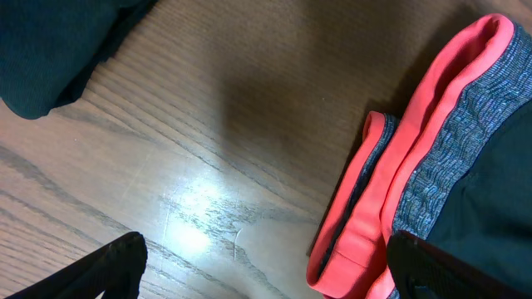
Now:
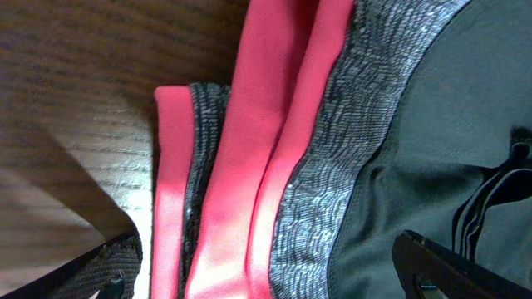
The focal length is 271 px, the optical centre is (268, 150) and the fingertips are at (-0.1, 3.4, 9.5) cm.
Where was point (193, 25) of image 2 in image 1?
[392, 86]
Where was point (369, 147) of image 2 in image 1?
[462, 166]
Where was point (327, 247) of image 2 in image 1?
[426, 229]
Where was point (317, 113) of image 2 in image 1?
[437, 133]
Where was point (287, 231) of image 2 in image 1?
[407, 201]
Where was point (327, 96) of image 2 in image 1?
[443, 127]
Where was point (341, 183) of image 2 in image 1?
[442, 185]
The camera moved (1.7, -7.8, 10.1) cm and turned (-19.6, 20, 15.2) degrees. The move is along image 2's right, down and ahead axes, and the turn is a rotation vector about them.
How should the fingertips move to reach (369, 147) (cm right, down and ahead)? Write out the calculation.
In image 1: (462, 166)
Lens distortion: small
Without the rotation = (462, 166) rotated by (19.6, -20, -15.2) degrees = (337, 41)
Shift in y = 41 - 147 = -106 px
Pixels from centre = 41 - 150 = -109 px
Depth = (focal length · move down - pixels from centre · move ahead) / shift = (271 · (-7.8) - (-109) · 10.1) / (-106) = (-2113.8 - (-1100.9)) / (-106) = -1012.9 / (-106) = 9.6 cm
Right of the camera = (x - centre x) · depth / focal length = (369 - 268) · 9.6 / 271 = 3.6 cm
Down from the camera = (y - centre y) · depth / focal length = (147 - 150) · 9.6 / 271 = -0.1 cm
Offset = (right, down, depth) - fingertips = (3.6, -0.1, 9.6) - (-0.1, 3.4, 9.5) = (3.7, -3.5, 0.1) cm
If I closed now, would that point be between the fingertips? no
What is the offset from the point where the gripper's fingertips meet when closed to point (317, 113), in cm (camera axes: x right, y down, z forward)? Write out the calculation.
In image 1: (437, 133)
Lens distortion: small
Without the rotation = (437, 133) rotated by (19.6, -20, -15.2) degrees = (314, 12)
Shift in y = 12 - 113 = -101 px
Pixels from centre = 12 - 150 = -138 px
Depth = (focal length · move down - pixels from centre · move ahead) / shift = (271 · (-7.8) - (-138) · 10.1) / (-101) = (-2113.8 - (-1393.8)) / (-101) = -720 / (-101) = 7.1 cm
Right of the camera = (x - centre x) · depth / focal length = (317 - 268) · 7.1 / 271 = 1.3 cm
Down from the camera = (y - centre y) · depth / focal length = (113 - 150) · 7.1 / 271 = -1.0 cm
Offset = (right, down, depth) - fingertips = (1.3, -1.0, 7.1) - (-0.1, 3.4, 9.5) = (1.4, -4.4, -2.4) cm
If I closed now, would that point be between the fingertips? no
